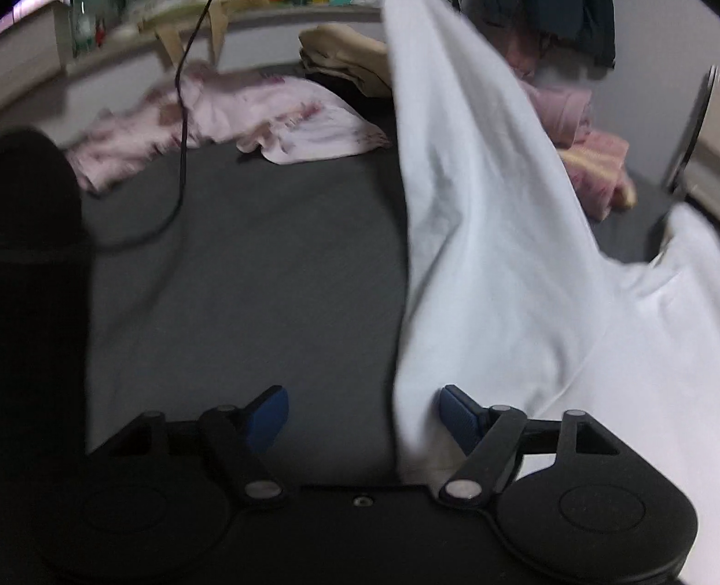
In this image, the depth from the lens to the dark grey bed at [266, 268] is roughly 21 cm.
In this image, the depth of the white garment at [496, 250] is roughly 18 cm.
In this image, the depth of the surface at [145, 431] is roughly 7 cm.
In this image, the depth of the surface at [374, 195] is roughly 27 cm.
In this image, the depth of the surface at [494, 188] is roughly 18 cm.
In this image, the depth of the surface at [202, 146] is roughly 33 cm.
